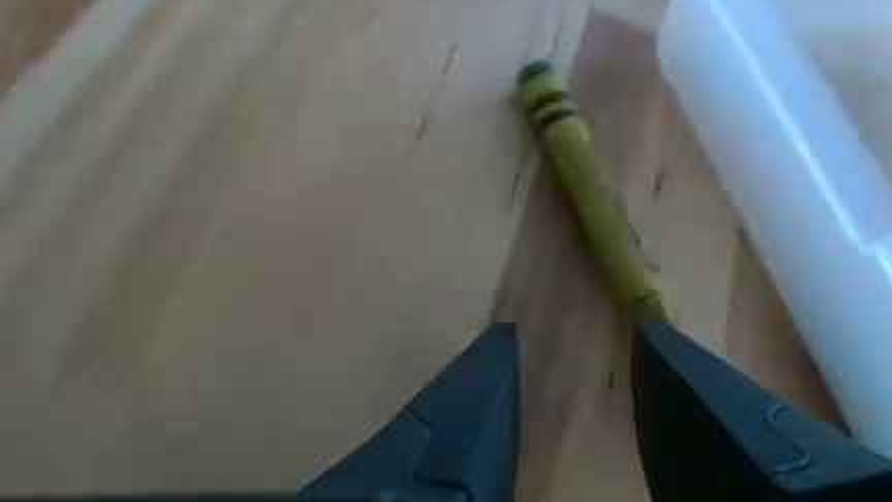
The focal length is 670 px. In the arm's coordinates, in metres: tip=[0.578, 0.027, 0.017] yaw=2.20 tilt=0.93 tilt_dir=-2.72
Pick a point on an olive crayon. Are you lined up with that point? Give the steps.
Olive crayon: at (589, 201)
Spot straight below the gripper: (559, 364)
Error right in the image: about 0.005 m
Error up in the image: about 0.029 m
Image right, in the arm's axes = (cos(yaw), sin(yaw)) = (cos(2.20), sin(2.20)) = (-0.589, 0.808)
Image up, in the arm's axes = (-sin(yaw), cos(yaw)) = (-0.808, -0.589)
Move = error right * image right + error up * image up = 0.005 * (-0.589, 0.808) + 0.029 * (-0.808, -0.589) = (-0.026, -0.013) m
New position = tip + move = (0.578, 0.027) + (-0.026, -0.013) = (0.552, 0.014) m
Length of the move = sqrt((-0.026)^2 + (-0.013)^2) = 0.029 m
Lined up (within 0.02 m)? 0.029 >= 0.02, so no
